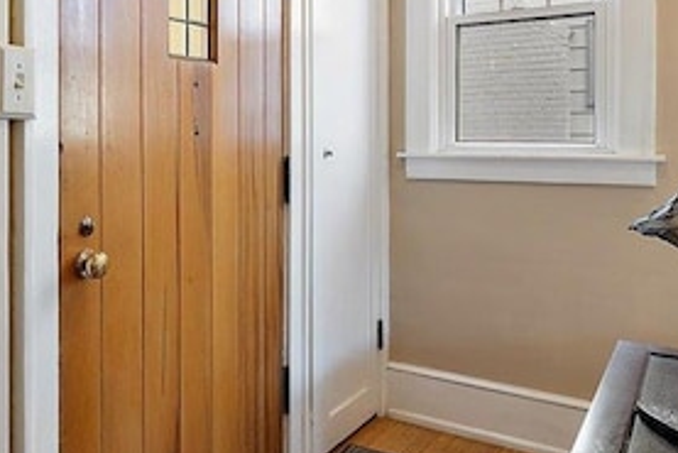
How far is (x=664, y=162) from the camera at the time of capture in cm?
247

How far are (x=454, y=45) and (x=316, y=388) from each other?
141 centimetres

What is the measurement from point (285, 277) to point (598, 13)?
1.43 m

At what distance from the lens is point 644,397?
1.32m

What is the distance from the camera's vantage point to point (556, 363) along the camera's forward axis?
273 cm

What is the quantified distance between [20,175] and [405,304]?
1.94 metres

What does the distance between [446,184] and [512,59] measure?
534 mm

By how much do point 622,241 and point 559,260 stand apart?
0.22 m

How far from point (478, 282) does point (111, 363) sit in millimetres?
1608

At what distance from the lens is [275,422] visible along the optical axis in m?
2.31

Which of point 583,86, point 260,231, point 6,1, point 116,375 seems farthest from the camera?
point 583,86

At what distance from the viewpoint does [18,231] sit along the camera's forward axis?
131 cm

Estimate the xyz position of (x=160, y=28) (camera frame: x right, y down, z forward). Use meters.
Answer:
(-0.45, -0.49, 1.67)

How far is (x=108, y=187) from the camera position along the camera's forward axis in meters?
1.56

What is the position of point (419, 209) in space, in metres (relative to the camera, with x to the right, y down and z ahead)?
(0.31, -0.08, 2.92)

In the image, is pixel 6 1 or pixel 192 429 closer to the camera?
pixel 6 1

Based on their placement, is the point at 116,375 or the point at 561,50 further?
the point at 561,50

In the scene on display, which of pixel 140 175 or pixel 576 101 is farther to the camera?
pixel 576 101

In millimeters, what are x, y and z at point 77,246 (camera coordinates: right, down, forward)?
(-572, 41, 1485)

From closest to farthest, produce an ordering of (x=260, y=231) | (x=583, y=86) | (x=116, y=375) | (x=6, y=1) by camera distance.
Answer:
(x=6, y=1), (x=116, y=375), (x=260, y=231), (x=583, y=86)

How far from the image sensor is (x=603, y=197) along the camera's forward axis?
2.59 meters

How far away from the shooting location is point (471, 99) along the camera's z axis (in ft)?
9.28

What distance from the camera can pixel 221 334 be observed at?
79.0 inches
